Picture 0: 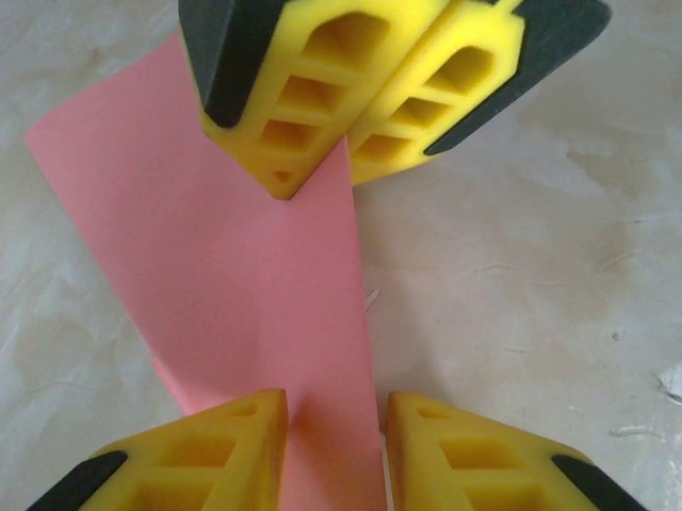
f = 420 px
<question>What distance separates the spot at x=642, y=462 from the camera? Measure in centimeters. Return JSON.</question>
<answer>{"estimate_cm": 8.4}</answer>
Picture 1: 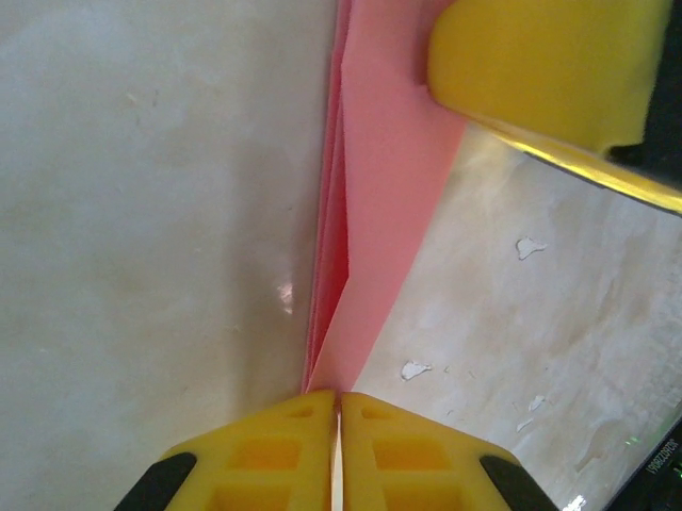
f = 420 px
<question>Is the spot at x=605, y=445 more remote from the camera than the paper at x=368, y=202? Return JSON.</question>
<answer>{"estimate": true}</answer>
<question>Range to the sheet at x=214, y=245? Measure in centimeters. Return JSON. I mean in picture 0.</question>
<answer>{"estimate_cm": 12.2}</answer>
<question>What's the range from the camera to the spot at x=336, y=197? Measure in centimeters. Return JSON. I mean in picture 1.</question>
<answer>{"estimate_cm": 8.1}</answer>
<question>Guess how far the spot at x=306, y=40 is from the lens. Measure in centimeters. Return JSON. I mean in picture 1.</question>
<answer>{"estimate_cm": 6.9}</answer>
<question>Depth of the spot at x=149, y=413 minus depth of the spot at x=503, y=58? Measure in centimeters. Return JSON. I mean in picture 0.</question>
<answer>{"estimate_cm": 4.3}</answer>
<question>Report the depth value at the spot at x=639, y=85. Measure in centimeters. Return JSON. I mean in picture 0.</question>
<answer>{"estimate_cm": 11.7}</answer>
